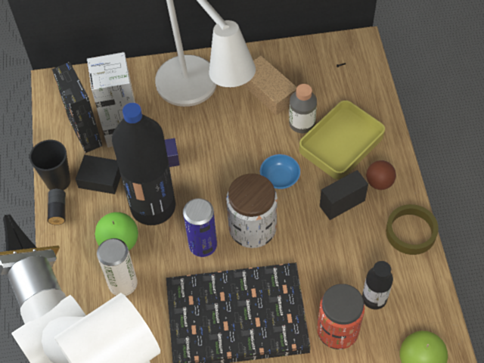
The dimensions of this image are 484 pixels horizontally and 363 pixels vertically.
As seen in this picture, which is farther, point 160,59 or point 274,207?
point 160,59

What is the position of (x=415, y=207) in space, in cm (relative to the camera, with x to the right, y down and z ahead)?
(32.5, 4.9, 164.3)

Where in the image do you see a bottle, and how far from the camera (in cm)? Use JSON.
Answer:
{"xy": [302, 109], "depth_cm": 169.8}

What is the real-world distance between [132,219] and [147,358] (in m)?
0.492

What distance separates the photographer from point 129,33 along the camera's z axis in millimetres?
1896

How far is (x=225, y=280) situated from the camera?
1.569m

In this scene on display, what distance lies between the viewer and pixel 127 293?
1.577 meters

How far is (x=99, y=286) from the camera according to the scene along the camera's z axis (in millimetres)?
1601

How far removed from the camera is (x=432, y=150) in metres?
2.679

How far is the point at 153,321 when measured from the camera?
5.128ft

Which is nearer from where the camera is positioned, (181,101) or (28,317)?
(28,317)

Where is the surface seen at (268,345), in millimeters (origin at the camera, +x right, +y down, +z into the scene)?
(46, 281, 1503)

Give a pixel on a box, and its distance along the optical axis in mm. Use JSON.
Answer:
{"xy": [77, 107], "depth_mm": 1626}

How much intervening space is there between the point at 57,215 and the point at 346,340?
0.581 meters

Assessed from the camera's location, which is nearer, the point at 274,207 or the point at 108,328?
the point at 108,328

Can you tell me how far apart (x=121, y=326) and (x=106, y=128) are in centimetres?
65.1

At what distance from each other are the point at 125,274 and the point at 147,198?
14.7 centimetres

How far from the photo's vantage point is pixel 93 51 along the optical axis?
192.9 cm

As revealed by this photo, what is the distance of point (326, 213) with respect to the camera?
5.443 ft
